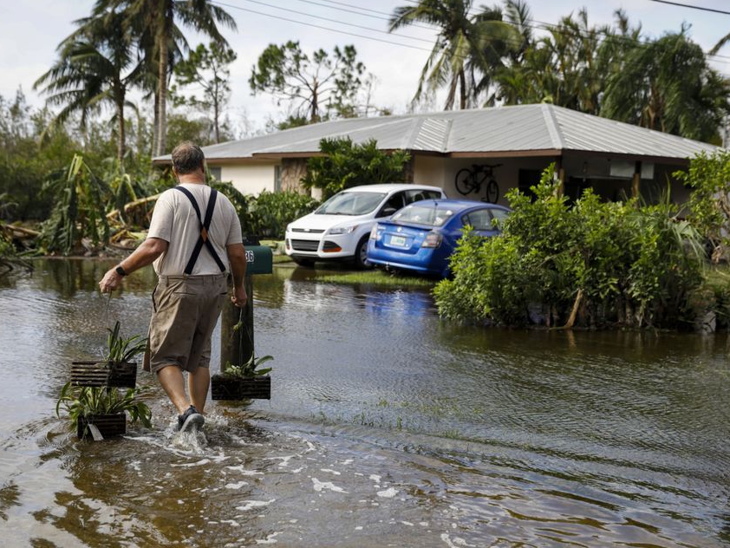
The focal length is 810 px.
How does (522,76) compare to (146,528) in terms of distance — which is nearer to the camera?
(146,528)

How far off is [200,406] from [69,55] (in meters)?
40.7

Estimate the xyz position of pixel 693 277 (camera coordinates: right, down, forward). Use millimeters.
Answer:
(4064, 38, 10099)

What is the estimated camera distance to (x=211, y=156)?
100 ft

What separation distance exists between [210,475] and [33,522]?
1.01 meters

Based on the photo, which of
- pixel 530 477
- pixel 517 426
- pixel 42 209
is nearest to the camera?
pixel 530 477

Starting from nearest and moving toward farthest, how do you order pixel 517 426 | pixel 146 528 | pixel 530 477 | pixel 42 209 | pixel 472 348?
pixel 146 528, pixel 530 477, pixel 517 426, pixel 472 348, pixel 42 209

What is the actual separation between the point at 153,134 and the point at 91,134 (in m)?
4.17

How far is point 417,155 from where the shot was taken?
2354 centimetres

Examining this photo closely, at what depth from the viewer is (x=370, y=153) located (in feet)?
71.9

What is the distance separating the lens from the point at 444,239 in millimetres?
13942

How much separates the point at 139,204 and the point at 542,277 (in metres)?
13.7

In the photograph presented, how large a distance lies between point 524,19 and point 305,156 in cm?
2402

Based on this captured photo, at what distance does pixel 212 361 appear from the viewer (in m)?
8.00

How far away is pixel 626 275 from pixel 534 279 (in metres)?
1.12

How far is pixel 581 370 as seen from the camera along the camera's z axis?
7.92 metres

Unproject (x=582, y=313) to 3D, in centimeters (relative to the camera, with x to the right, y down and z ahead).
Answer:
(273, 50, 1026)

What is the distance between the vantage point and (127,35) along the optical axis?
41.7m

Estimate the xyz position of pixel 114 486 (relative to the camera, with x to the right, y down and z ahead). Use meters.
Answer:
(-1.37, 1.17, 4.46)

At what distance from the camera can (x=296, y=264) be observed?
17.8 metres

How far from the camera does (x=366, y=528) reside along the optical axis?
4.00m

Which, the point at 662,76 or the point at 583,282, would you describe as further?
the point at 662,76
